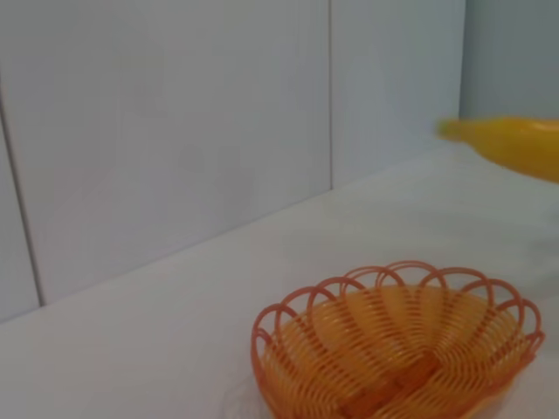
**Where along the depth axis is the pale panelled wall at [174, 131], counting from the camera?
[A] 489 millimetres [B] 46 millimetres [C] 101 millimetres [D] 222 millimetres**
[A] 489 millimetres

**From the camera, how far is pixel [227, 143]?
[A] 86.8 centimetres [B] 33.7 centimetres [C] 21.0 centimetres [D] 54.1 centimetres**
[D] 54.1 centimetres

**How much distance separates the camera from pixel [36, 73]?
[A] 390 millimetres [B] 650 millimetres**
[A] 390 millimetres

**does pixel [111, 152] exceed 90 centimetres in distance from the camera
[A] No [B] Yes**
[A] No

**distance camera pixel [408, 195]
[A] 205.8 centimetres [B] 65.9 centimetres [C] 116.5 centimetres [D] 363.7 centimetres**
[B] 65.9 centimetres

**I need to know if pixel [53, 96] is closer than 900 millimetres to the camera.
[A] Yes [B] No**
[A] Yes

